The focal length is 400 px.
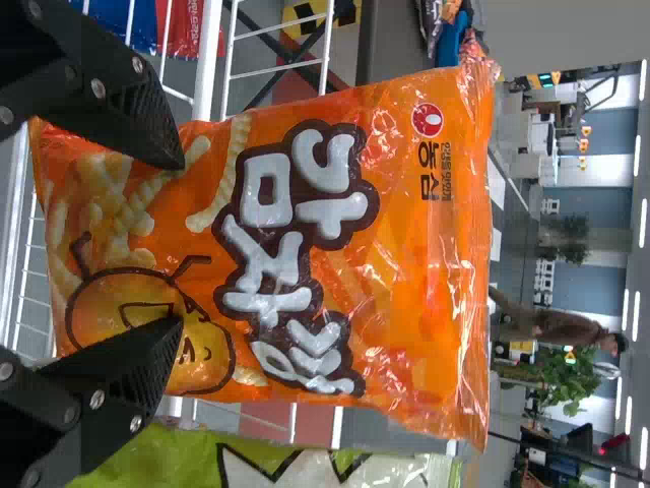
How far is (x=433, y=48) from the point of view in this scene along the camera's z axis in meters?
1.143

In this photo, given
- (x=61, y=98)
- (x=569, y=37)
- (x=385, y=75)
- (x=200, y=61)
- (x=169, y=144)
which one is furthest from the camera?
(x=569, y=37)

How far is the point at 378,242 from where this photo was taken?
16.1 centimetres

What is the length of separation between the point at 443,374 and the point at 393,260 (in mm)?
51

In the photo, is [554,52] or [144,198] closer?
[144,198]

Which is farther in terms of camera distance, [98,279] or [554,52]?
[554,52]

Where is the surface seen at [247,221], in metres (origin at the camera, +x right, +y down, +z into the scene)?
(-0.035, -0.009, 0.169)

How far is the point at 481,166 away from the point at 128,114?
143mm

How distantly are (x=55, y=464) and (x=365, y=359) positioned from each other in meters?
0.107

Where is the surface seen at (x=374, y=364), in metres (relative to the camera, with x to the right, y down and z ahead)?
(0.019, 0.051, 0.167)

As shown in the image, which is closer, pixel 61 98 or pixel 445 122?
pixel 61 98

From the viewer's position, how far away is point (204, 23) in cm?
27.2

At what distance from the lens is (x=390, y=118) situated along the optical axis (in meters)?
0.167

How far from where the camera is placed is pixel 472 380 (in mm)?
166

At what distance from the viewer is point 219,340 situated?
6.86 inches

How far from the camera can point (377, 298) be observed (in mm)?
162

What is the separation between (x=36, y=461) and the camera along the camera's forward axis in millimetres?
93

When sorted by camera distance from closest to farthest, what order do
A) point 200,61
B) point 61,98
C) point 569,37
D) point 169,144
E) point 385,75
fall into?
point 61,98 → point 169,144 → point 200,61 → point 385,75 → point 569,37

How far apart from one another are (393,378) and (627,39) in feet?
6.231

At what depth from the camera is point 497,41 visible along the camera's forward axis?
5.183 feet

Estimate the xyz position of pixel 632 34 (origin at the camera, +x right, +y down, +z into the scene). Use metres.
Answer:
(1.114, -0.766, 1.463)

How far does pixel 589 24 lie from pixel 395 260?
176.8cm

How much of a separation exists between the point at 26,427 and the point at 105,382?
0.020 m
